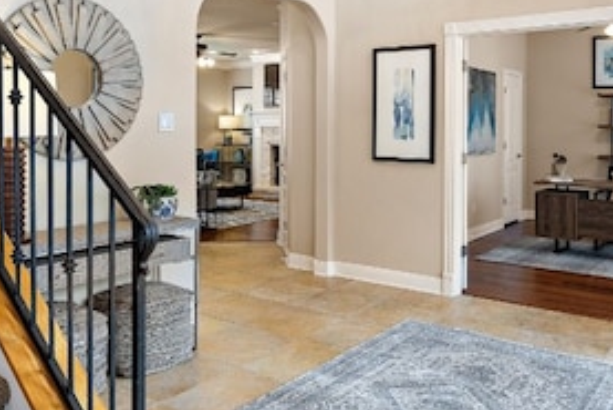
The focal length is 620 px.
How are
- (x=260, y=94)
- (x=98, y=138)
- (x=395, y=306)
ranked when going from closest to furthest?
(x=98, y=138) → (x=395, y=306) → (x=260, y=94)

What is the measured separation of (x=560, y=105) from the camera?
9230mm

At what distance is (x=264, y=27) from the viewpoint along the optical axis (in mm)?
8924

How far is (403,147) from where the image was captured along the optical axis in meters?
5.53

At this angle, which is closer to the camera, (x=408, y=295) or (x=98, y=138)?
(x=98, y=138)

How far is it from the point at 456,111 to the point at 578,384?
97.4 inches

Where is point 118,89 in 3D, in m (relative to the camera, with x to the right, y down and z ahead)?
(-1.23, -0.77, 4.07)

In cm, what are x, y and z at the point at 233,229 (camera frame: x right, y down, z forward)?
(-100, 29, 875)

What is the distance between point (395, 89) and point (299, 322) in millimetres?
2239

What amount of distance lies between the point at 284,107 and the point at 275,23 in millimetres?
2390

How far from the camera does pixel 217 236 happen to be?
8262mm

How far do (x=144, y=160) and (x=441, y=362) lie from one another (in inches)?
91.8

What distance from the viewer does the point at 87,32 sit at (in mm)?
3831

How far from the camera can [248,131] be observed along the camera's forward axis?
1381cm

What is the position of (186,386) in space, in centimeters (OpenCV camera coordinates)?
(-65, 97, 355)

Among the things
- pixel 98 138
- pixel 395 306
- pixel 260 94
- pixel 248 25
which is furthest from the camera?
pixel 260 94

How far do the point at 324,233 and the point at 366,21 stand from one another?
2061 mm

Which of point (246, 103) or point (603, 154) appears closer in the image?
point (603, 154)

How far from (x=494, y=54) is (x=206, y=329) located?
5.78 meters

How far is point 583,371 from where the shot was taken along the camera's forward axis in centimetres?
370

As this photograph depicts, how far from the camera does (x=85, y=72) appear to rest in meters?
3.93

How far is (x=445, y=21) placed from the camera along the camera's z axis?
17.0 feet

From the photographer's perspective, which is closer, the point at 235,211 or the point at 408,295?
the point at 408,295
